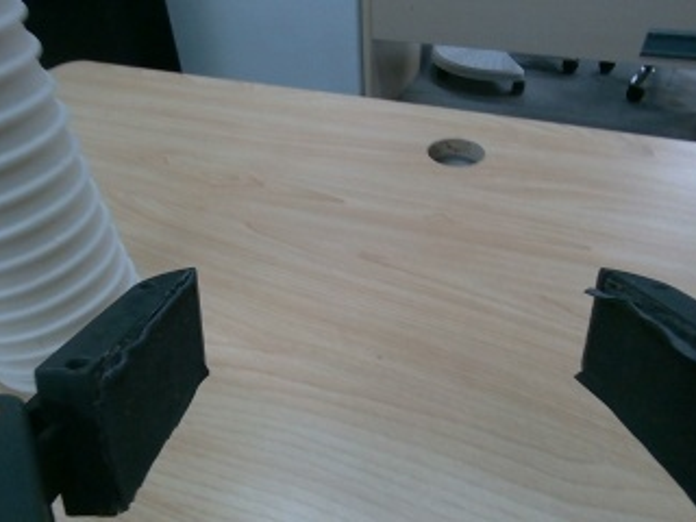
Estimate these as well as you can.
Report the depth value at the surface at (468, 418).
22.6 cm or so.

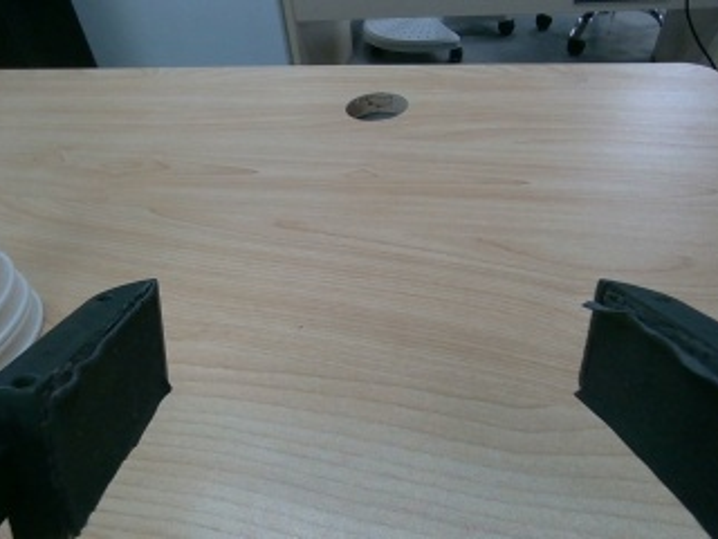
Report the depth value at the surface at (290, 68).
46.9 cm or so.

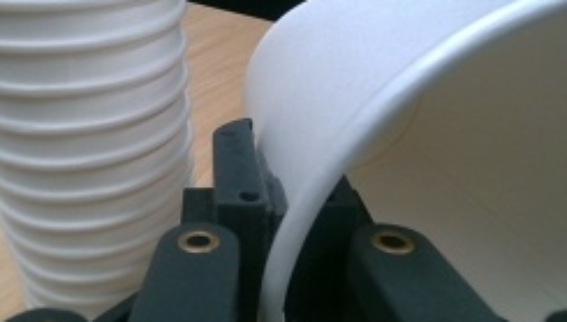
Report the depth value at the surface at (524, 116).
15.9 cm or so.

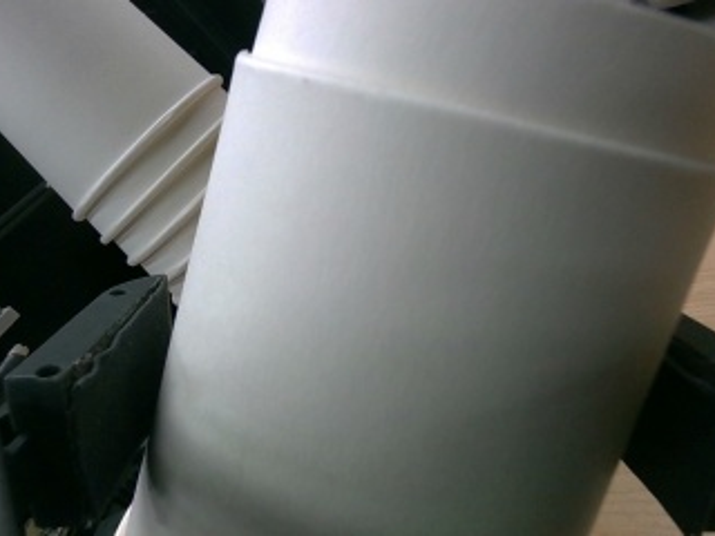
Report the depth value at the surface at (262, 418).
6.0 cm or so.

